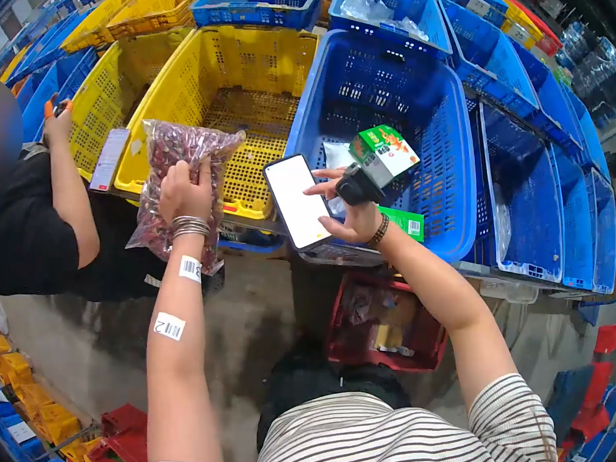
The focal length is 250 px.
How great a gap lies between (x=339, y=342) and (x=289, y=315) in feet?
1.04

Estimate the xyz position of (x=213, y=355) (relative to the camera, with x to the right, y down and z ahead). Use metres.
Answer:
(-0.548, 0.720, 1.254)

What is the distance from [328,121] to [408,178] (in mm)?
326

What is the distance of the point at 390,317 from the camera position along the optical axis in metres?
1.28

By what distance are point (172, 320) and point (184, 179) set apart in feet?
0.66

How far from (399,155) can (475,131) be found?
27.0cm

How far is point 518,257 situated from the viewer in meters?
0.68

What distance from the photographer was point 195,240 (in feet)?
1.16

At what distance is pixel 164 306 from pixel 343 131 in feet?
2.44

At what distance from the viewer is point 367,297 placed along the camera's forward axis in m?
1.27

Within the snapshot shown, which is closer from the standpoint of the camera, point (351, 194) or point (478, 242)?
point (351, 194)

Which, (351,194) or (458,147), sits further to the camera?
(458,147)

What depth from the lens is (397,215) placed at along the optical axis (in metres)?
0.57

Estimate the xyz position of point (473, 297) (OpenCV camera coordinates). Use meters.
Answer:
(0.233, 0.095, 0.290)

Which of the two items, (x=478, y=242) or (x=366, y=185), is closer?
(x=366, y=185)

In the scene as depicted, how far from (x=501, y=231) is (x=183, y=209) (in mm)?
1046

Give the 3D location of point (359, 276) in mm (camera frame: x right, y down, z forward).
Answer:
(258, 228, 1231)

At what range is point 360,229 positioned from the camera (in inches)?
13.80

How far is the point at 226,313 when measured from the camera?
1.30 metres

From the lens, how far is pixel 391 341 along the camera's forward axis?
1.29m

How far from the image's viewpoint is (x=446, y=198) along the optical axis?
1.838 ft
